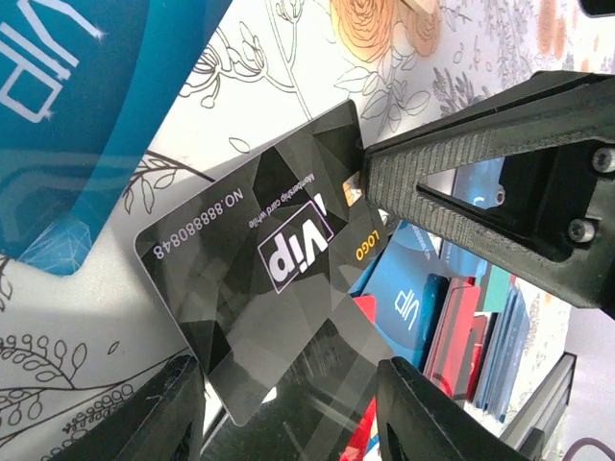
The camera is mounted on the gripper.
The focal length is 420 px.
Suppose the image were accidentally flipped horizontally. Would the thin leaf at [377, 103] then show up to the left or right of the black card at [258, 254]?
left
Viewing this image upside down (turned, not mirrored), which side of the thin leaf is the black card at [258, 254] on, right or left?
right
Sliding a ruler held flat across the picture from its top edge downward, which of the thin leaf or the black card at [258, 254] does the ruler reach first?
the thin leaf
